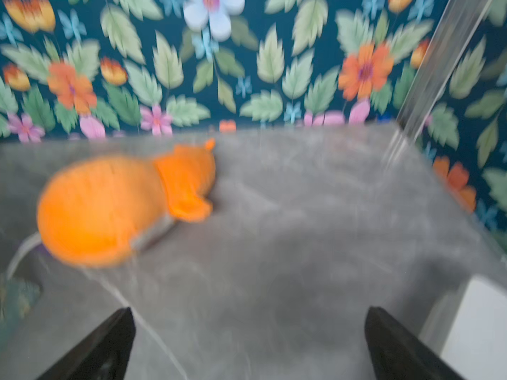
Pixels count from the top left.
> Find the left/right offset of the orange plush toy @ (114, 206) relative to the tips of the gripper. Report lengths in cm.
Left by 10.8 centimeters.
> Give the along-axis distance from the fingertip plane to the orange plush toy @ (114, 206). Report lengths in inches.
4.3 inches.
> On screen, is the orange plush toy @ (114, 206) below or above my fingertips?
Above.
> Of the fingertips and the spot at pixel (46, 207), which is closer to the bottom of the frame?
The fingertips.
